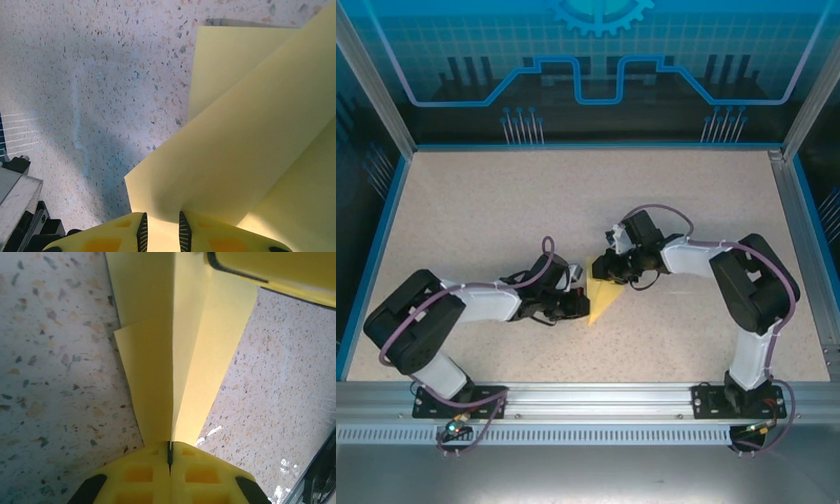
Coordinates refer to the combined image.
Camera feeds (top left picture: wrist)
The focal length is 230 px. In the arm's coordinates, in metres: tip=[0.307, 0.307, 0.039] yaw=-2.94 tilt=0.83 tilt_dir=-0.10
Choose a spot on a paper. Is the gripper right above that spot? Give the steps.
Paper: at (252, 143)
Where the gripper would land: (185, 210)
Error right in the picture: about 0.023 m
Error up in the picture: about 0.033 m
Picture right, in the arm's axes = (cos(yaw), sin(yaw)) = (cos(-2.94), sin(-2.94)) = (-0.980, -0.200)
Picture up, in the arm's axes = (-sin(yaw), cos(yaw)) = (0.200, -0.980)
Move = error right * picture right + error up * picture up = 0.023 * (-0.980, -0.200) + 0.033 * (0.200, -0.980) = (-0.016, -0.037) m
Target = tip + move = (0.307, 0.307) + (-0.016, -0.037) = (0.291, 0.270) m
Distance to move = sqrt((-0.016)^2 + (-0.037)^2) = 0.040 m
Lined up (within 0.02 m)? 0.040 >= 0.02, so no
